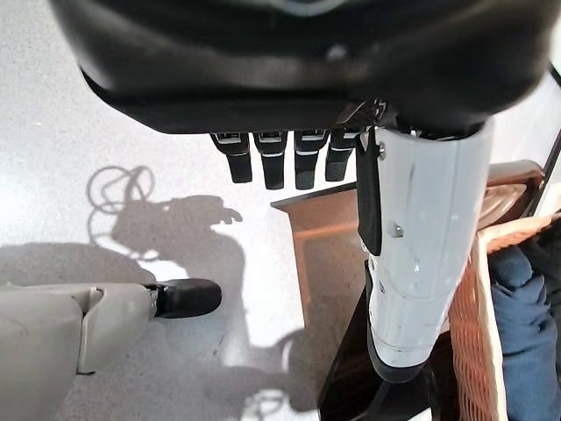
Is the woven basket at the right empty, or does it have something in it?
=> It has something in it
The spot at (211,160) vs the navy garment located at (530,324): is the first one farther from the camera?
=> Yes.
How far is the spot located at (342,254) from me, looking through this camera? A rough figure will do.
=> 619 millimeters.
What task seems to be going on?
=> Unclear, possibly handling laundry
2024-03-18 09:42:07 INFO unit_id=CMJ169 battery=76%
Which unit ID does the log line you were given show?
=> The log line shows the unit ID CMJ169.
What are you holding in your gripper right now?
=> Nothing
